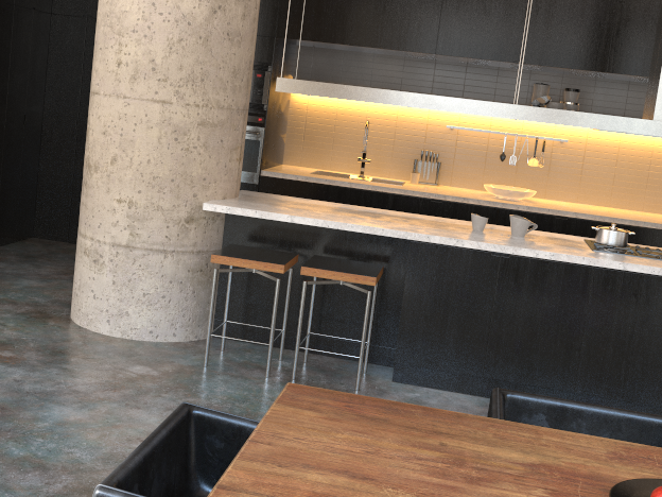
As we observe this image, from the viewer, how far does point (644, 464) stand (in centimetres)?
285

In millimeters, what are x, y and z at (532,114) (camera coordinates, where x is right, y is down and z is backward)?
(1225, -821, -5772)

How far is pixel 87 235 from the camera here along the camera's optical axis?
6.17m

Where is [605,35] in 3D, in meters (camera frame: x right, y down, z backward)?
(2.33, -1.81, -8.05)

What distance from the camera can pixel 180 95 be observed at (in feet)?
19.3

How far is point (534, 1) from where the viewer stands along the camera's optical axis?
8093 millimetres

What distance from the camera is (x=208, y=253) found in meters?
6.21

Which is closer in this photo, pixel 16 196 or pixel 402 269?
pixel 402 269

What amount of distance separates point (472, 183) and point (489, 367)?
3862 mm

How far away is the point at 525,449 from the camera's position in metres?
2.84

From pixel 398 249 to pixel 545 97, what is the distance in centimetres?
350

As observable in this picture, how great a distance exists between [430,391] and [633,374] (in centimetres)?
120

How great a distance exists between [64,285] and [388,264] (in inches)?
108

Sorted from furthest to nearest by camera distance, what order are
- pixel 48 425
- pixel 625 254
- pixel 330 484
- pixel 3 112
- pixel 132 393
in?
pixel 3 112
pixel 625 254
pixel 132 393
pixel 48 425
pixel 330 484

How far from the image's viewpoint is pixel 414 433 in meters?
2.85

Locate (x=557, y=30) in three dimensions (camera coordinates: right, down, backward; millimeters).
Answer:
(1941, -1873, -8093)

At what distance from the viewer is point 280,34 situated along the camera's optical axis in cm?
846

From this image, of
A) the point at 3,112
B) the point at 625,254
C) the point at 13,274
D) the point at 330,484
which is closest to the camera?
the point at 330,484

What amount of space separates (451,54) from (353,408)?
5.79 metres

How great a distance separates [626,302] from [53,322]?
3.66m

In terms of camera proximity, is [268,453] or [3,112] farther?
[3,112]

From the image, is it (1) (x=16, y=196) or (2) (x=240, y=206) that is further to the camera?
(1) (x=16, y=196)

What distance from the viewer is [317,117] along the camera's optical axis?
9539 mm
